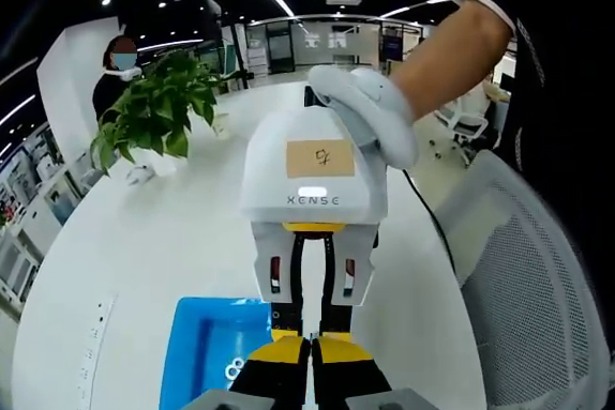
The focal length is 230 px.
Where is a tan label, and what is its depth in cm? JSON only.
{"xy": [312, 158], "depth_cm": 8.1}
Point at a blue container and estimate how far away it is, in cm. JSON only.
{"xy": [214, 331], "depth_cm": 25.3}
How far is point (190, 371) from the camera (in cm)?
20.7
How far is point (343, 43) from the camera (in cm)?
393.4
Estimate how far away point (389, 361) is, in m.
0.215
